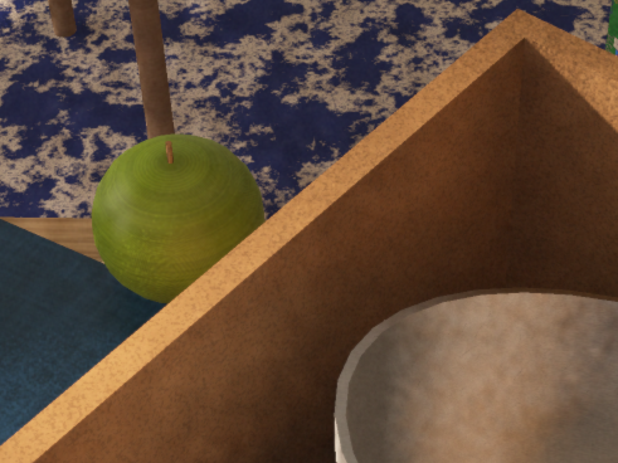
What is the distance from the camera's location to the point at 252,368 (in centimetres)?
49.6

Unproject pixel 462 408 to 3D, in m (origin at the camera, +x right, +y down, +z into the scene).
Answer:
(0.047, 0.054, 0.502)

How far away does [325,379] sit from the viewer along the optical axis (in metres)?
0.540

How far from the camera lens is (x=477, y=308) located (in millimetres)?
500

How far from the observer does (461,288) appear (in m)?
0.593

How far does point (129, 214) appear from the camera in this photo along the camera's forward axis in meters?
0.647

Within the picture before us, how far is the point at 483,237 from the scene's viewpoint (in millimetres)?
588

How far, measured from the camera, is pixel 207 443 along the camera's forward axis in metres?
0.496

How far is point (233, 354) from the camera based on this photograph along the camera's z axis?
483mm

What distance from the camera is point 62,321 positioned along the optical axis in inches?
26.93
